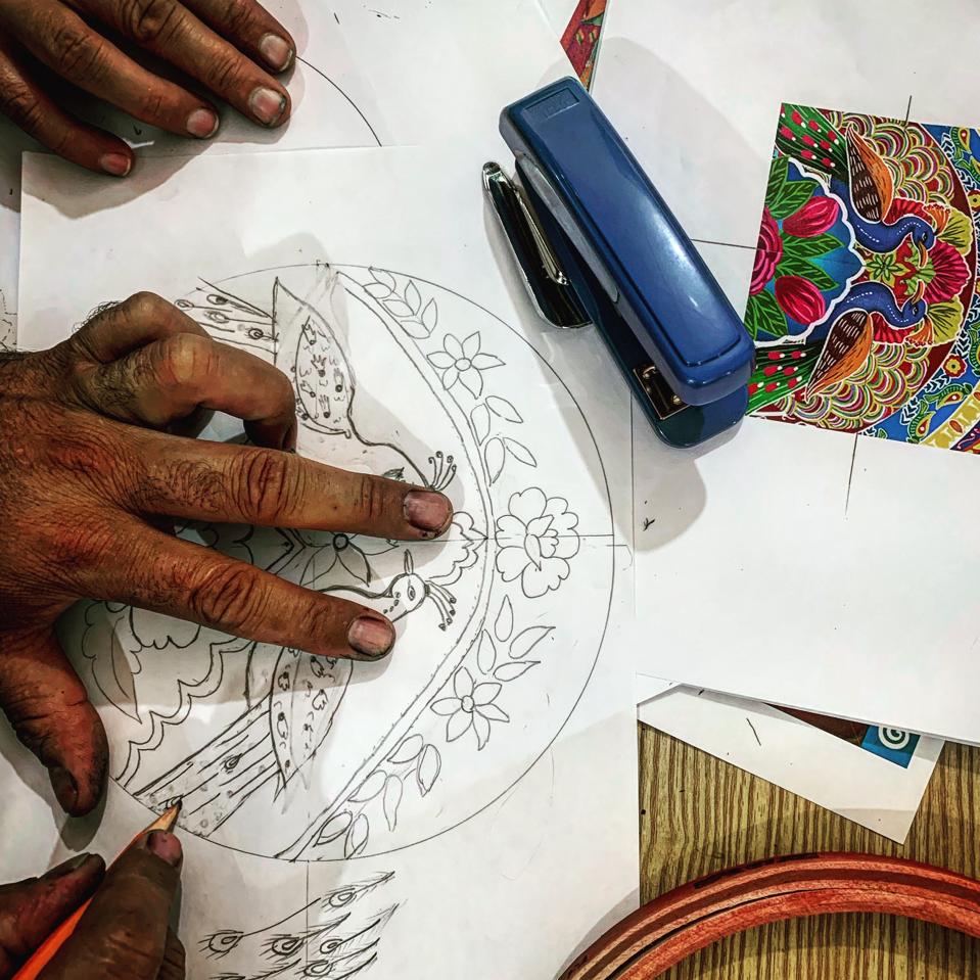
Find the distance between the blue stapler at [618, 263] and the camera. [m] Number only. 0.344
What is the depth value of the spot at [961, 228], in m? Number only. 0.382
Where along the depth axis is the spot at [606, 8], counting from the camera, in m? Number only. 0.389
Measure the straight-line distance from the blue stapler at [618, 263] to the spot at [606, 8]. [m] Number only. 0.108
What distance separates the spot at [24, 16] from the spot at [961, 228], in m? Number only. 0.331
Tell me the distance from the viewpoint to the spot at [756, 777]. [m] Number only. 0.367
